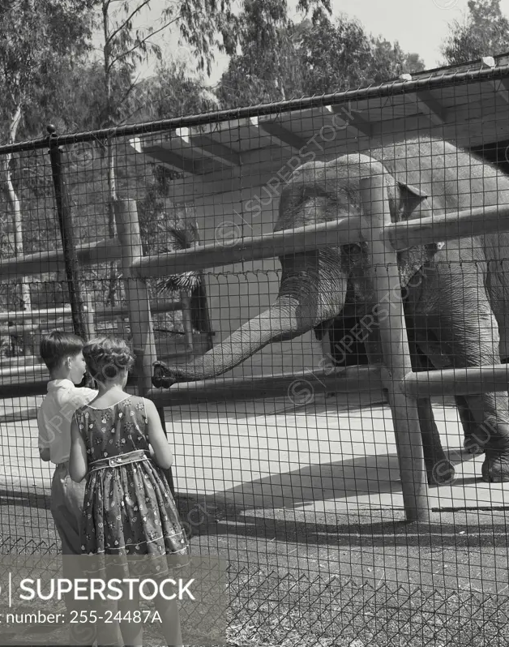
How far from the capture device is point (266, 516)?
16.6 ft

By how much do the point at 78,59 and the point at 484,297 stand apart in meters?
19.8

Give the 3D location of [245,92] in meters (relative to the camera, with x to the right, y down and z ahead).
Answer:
(-0.24, -6.67, 24.72)

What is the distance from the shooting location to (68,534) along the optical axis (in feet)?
11.9

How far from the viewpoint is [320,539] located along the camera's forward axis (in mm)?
4501

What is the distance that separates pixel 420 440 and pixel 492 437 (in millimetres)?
1300

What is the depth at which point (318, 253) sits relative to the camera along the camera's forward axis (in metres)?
5.99

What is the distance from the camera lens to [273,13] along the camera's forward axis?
2467 cm

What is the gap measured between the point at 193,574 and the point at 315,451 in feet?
11.3

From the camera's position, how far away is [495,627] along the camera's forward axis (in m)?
3.28

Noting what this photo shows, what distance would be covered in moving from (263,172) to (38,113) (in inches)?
543

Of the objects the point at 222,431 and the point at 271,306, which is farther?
the point at 222,431

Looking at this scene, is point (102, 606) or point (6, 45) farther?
point (6, 45)

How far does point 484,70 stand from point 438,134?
6863 millimetres

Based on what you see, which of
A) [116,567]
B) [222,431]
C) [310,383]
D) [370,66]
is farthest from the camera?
[370,66]

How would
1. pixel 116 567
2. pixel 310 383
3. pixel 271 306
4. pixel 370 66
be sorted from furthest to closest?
pixel 370 66, pixel 271 306, pixel 310 383, pixel 116 567

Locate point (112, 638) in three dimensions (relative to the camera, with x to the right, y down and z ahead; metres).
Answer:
(-0.56, 1.25, 3.39)

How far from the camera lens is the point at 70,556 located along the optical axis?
3.62 metres

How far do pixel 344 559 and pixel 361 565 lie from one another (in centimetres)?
21

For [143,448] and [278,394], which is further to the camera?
[278,394]

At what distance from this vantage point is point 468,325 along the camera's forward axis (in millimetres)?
6172

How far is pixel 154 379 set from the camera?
4.57 meters

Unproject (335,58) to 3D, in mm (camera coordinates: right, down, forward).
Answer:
(2528, -8288, 26823)
